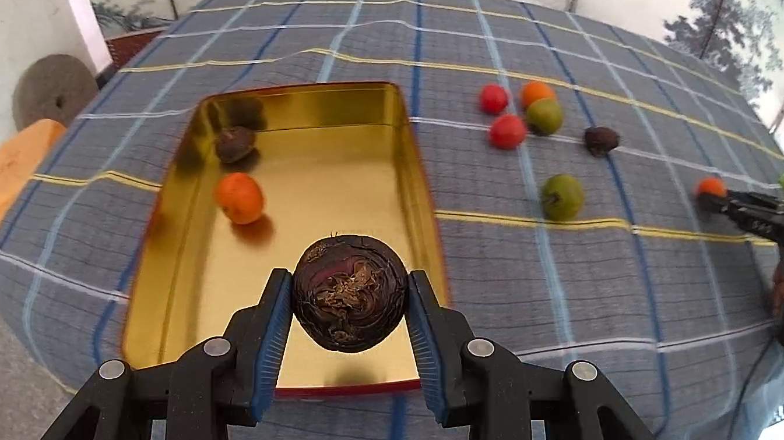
Q1. If a marble started at the orange fruit at (239, 197) and rolled straight toward the left edge of the photo, would it cross the photo's centre line?
A1. no

Q2. Ranking the objects by how close they appear to the image's bottom edge, closest first, does the dark round fruit at (350, 281) rank above the orange fruit at (239, 197)?
A2. yes

Q3. Measuring distance in pixels from the image's bottom edge, which of the orange fruit at (239, 197) or the dark round fruit at (350, 281) is farther?
A3. the orange fruit

Q4. Towing the dark round fruit at (350, 281) and the orange fruit at (239, 197) away from the lens together, is the dark round fruit at (350, 281) the trailing one?
A4. yes

